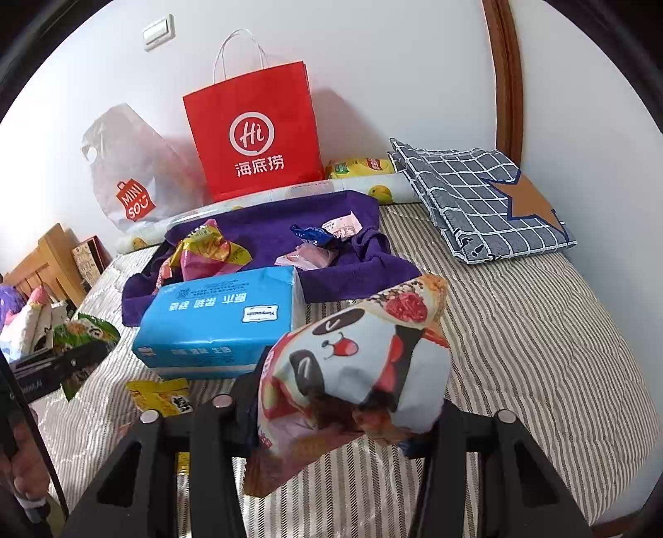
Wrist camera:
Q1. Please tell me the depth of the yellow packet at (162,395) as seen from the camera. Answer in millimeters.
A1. 148 mm.

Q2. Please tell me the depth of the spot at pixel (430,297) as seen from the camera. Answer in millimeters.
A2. 83 mm.

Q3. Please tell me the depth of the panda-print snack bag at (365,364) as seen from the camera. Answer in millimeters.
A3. 63 mm.

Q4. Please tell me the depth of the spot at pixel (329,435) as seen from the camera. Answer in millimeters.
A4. 74 mm.

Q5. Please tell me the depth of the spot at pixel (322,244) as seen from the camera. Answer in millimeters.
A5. 290 mm.

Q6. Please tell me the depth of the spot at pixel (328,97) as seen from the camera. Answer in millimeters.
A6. 435 mm.

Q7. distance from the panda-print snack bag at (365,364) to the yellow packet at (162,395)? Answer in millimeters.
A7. 169 mm.

